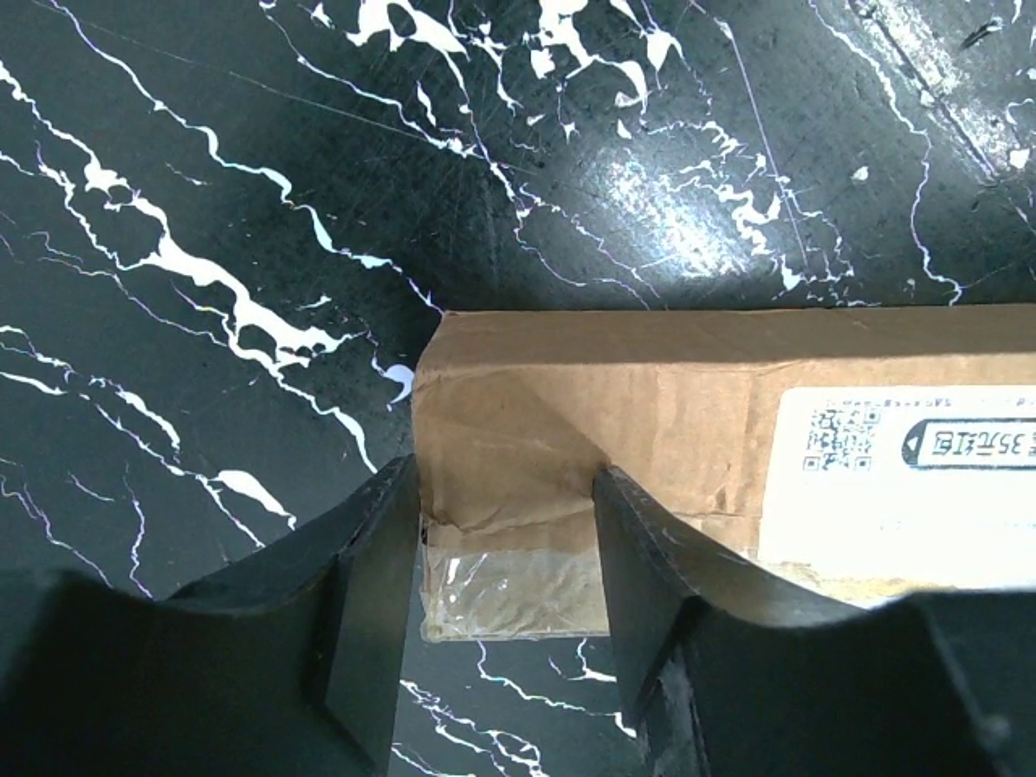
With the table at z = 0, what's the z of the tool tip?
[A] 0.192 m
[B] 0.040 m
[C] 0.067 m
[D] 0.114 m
[C] 0.067 m
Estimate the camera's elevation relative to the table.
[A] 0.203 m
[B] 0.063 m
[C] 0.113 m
[A] 0.203 m
